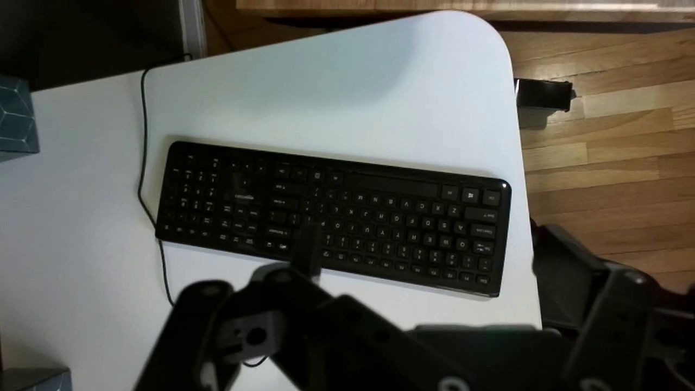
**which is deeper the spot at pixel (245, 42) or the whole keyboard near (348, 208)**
spot at pixel (245, 42)

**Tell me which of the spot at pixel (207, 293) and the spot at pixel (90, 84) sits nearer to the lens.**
spot at pixel (207, 293)

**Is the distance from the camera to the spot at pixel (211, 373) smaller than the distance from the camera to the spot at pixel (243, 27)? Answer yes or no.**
Yes.

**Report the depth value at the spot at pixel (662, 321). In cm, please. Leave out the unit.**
10.9

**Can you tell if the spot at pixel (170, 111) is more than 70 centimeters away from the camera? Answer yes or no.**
No.

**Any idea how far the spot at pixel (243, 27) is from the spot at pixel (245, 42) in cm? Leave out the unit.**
4.7

